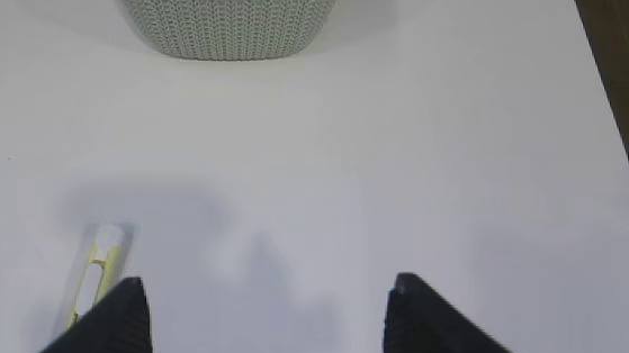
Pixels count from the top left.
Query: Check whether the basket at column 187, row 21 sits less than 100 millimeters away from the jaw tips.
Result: no
